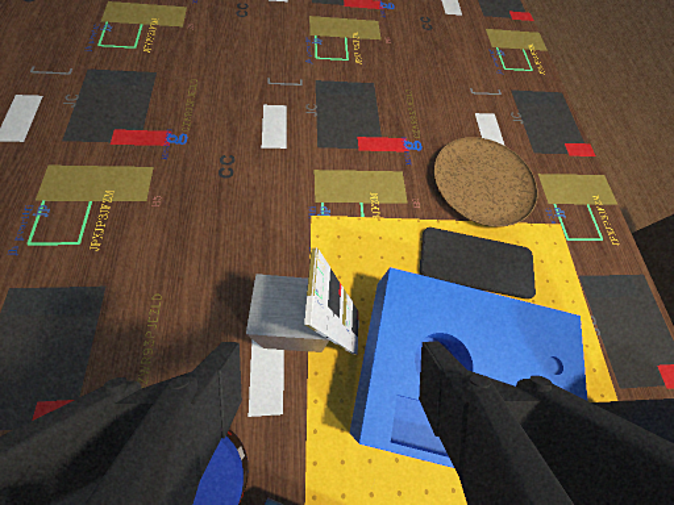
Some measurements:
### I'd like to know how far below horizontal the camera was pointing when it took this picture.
67 deg

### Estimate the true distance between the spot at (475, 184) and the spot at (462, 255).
5 inches

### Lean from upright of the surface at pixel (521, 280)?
90 deg

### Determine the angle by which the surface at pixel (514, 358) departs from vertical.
90 deg

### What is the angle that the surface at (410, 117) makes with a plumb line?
90 deg

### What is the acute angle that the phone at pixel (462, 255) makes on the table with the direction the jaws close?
11 deg

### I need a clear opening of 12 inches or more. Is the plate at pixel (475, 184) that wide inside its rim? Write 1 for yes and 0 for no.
0

